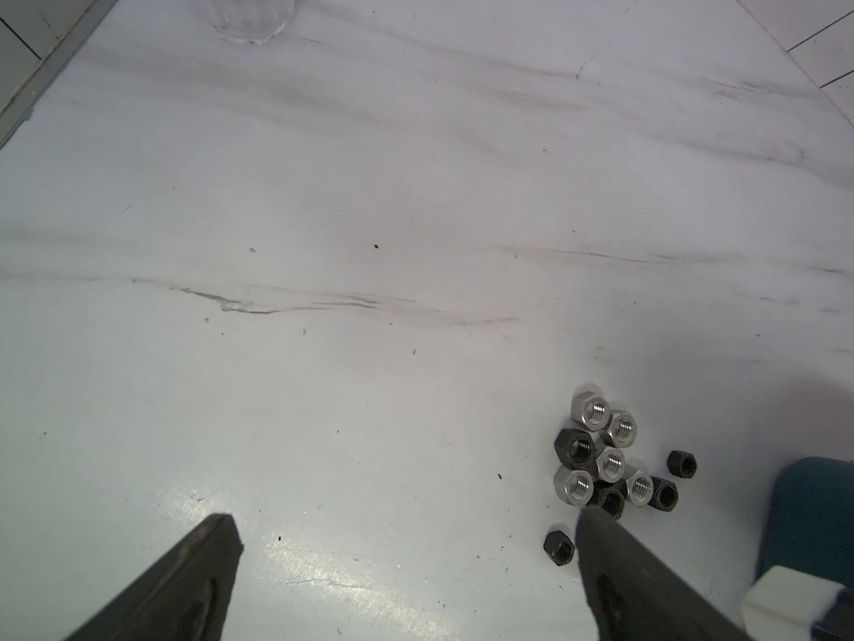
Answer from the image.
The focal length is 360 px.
**Question:** Which way should the black nut @ (558, 546) slide to reach the farther side edge of the photo, left or right?
[A] left
[B] right
**Answer:** A

**Question:** If y coordinates were measured upward from the bottom edge of the photo, which of the black nut @ (558, 546) or the shiny hexagonal nut @ (590, 408) would have the larger y?
[A] the shiny hexagonal nut
[B] the black nut
**Answer:** A

